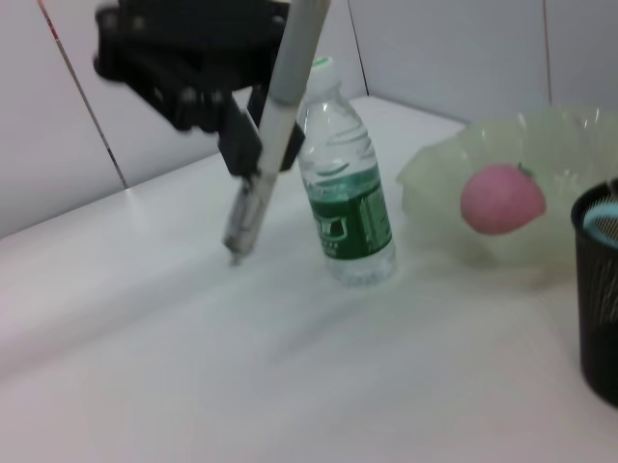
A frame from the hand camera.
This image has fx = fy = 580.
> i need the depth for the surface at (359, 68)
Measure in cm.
From the look of it, the surface at (359, 68) is 93.1 cm from the camera.
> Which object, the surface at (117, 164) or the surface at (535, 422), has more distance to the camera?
Comparing the surface at (117, 164) with the surface at (535, 422), the object at greater depth is the surface at (117, 164).
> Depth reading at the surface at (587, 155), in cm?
In this image, the depth of the surface at (587, 155) is roughly 52.0 cm.
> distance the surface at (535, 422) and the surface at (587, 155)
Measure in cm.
The surface at (535, 422) and the surface at (587, 155) sit about 28.3 cm from each other.
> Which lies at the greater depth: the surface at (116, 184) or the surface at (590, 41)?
For the surface at (116, 184) versus the surface at (590, 41), the deeper object is the surface at (116, 184).
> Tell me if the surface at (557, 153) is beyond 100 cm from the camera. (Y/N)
N
